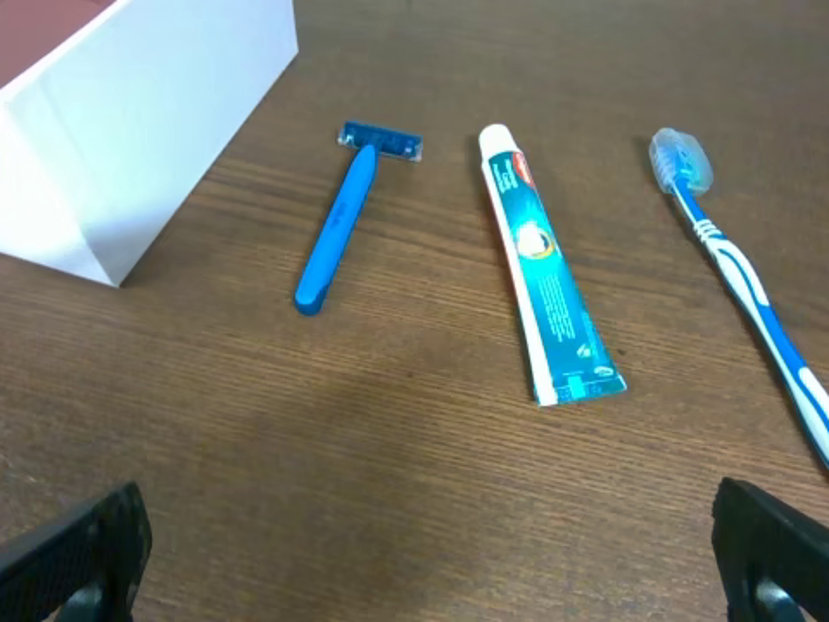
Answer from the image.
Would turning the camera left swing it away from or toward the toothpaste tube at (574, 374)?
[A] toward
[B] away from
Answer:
B
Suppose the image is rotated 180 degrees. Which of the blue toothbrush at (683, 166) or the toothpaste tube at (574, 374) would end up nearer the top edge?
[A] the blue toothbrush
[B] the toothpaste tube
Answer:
B
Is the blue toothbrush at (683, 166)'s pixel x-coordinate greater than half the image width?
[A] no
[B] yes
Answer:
B
